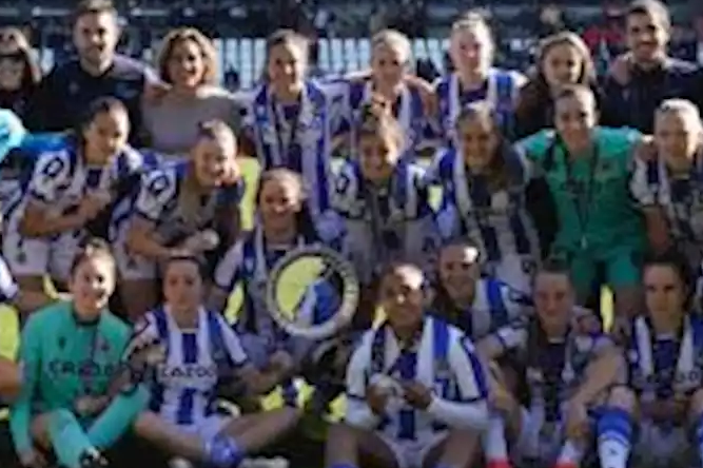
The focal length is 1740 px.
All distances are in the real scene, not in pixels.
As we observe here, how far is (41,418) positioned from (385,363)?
126 cm

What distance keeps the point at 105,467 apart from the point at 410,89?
2.17 meters

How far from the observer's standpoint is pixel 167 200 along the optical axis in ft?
21.7

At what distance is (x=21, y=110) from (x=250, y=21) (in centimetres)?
2700

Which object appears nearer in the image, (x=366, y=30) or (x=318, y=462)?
(x=318, y=462)

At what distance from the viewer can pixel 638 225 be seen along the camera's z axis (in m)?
6.59

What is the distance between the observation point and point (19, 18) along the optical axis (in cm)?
3339

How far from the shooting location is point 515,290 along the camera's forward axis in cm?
650

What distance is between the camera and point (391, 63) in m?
7.13

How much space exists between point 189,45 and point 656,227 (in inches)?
77.4

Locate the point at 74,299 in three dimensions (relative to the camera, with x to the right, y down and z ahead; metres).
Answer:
(-1.01, 0.24, 6.30)

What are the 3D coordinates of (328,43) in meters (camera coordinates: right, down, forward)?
(-0.45, -3.72, 34.01)

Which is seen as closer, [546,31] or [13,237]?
[13,237]

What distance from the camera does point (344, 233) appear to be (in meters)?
6.69

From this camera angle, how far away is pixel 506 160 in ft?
21.1

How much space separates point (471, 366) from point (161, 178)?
143cm

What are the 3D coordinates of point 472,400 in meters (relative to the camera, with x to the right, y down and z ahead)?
(0.42, 0.57, 6.01)

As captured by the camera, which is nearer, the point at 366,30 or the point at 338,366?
the point at 338,366

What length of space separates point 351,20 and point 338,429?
29107 mm

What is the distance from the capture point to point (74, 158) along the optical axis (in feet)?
22.0

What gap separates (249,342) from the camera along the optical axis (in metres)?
6.64
